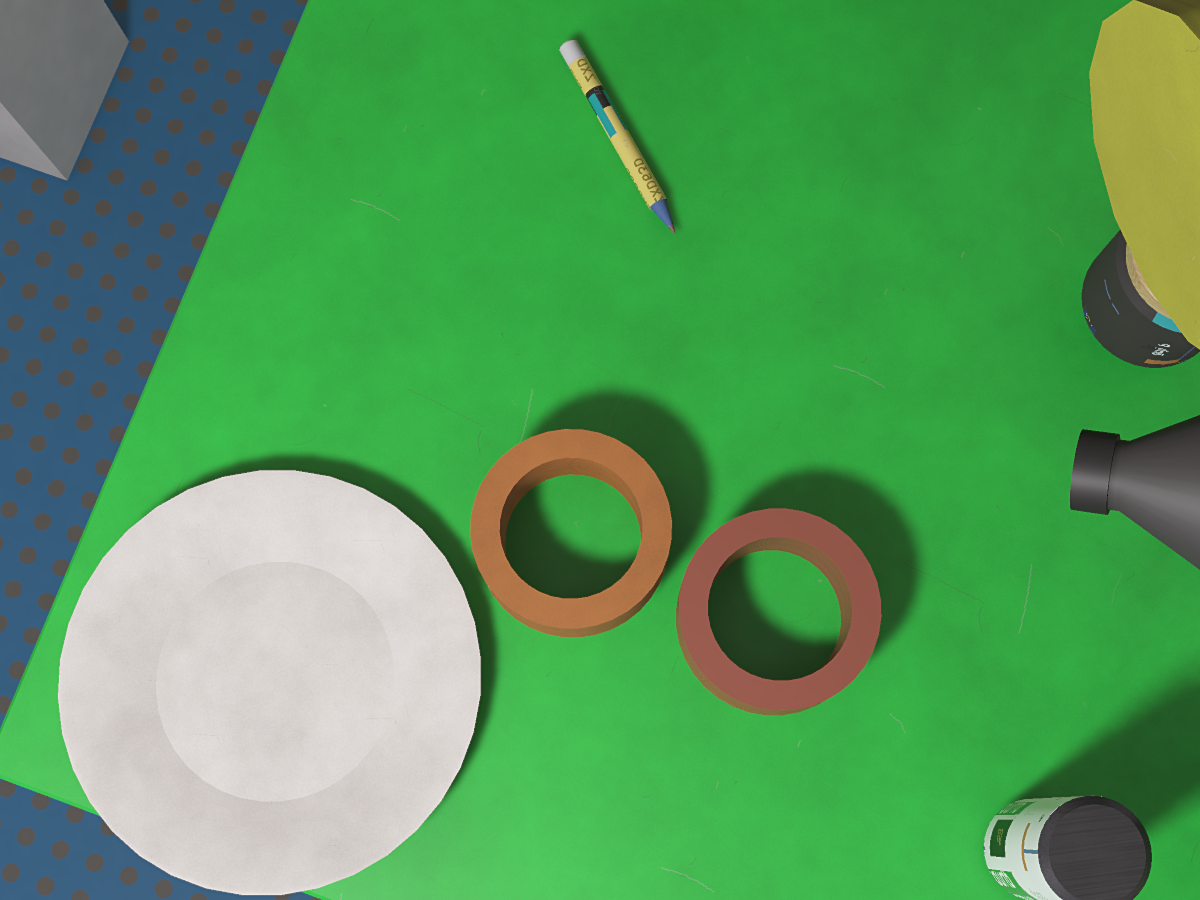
Is the can at column 1068, row 849 more than 60 inches from where the picture was taken?
(A) Yes
(B) No
-> B
the camera and the spot at column 483, row 202 more than 82 inches apart?
(A) Yes
(B) No
-> B
Now determine: the spot at column 293, row 894 or the spot at column 289, row 563, which is farther from the camera?
(A) the spot at column 293, row 894
(B) the spot at column 289, row 563
-> A
What's the camera depth reading for the plate at column 269, row 682?
(A) 38.6 inches
(B) 23.1 inches
-> A
